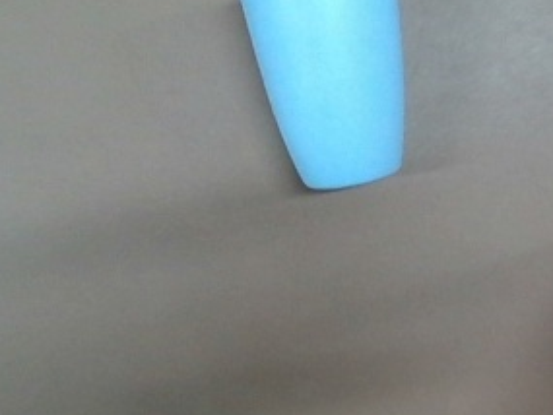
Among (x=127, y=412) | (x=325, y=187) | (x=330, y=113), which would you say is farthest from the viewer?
(x=127, y=412)

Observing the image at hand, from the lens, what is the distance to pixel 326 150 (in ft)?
1.249

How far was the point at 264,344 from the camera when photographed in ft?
1.465

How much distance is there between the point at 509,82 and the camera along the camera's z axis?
409 millimetres

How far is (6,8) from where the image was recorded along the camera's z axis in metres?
0.444

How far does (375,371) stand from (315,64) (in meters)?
0.185

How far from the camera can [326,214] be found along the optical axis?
432 mm

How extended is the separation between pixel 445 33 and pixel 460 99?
1.41 inches

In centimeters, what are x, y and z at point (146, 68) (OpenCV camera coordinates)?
(-6.9, -7.4, 43.8)

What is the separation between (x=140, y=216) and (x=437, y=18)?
0.199 m

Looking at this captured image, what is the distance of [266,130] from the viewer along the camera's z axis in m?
0.432

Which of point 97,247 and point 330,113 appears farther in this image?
point 97,247

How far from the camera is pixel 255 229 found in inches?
17.30

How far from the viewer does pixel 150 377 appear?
45.9 centimetres

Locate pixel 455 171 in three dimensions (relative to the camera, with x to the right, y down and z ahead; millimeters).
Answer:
(100, -20, 419)

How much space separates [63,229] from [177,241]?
0.066 m

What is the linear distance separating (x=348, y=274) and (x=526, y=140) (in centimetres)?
12.6

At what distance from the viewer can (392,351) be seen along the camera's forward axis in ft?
1.432

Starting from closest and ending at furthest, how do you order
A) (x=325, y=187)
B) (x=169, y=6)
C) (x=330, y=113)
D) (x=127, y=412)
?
(x=330, y=113)
(x=325, y=187)
(x=169, y=6)
(x=127, y=412)

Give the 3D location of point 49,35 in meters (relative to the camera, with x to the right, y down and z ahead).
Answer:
(-0.120, -0.091, 0.443)

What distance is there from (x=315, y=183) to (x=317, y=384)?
0.414 ft

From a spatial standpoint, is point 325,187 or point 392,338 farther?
point 392,338

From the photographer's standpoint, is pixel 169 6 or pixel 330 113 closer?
pixel 330 113
